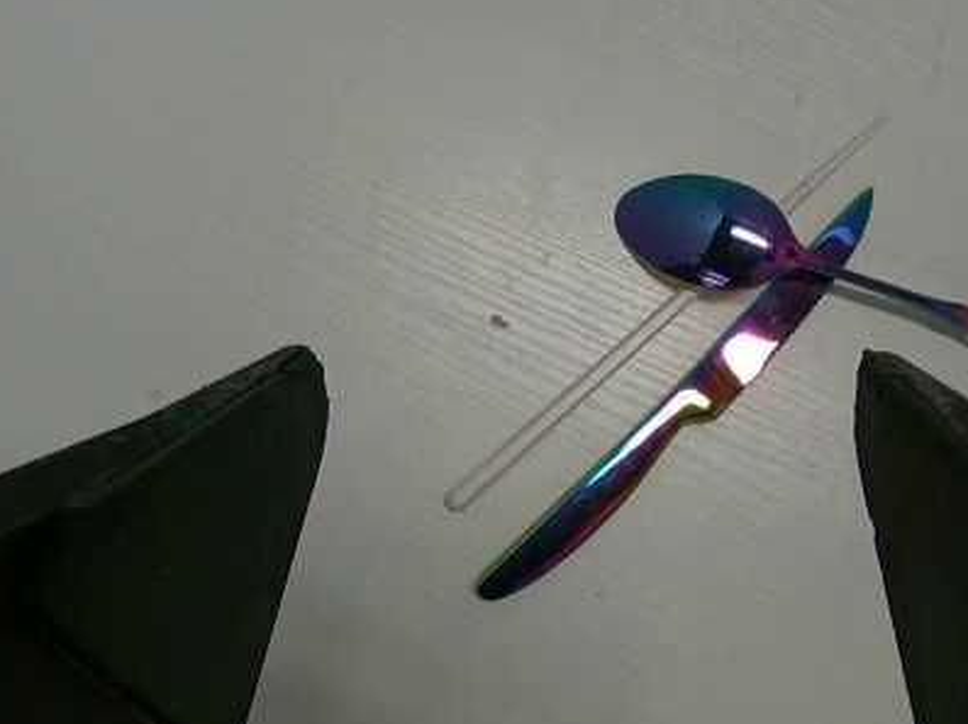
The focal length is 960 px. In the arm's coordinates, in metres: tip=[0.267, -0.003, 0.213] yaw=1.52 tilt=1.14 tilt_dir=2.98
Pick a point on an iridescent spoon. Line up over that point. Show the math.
Iridescent spoon: pixel (701, 230)
Going straight down, the gripper lands at: (477, 442)
Offset right in the image ≈ 0.079 m
Offset up in the image ≈ 0.079 m
Image right, in the arm's axes = (cos(yaw), sin(yaw)) = (cos(1.52), sin(1.52)) = (0.051, 0.999)
Image up, in the arm's axes = (-sin(yaw), cos(yaw)) = (-0.999, 0.051)
Move = offset right × image right + offset up × image up = 0.079 × (0.051, 0.999) + 0.079 × (-0.999, 0.051) = (-0.075, 0.083) m
New position = tip + move = (0.267, -0.003) + (-0.075, 0.083) = (0.192, 0.080) m
Length of the move = √((-0.075)² + 0.083²) = 0.112 m
Lined up already (within 0.02 m)? 0.112 ≥ 0.02, so no
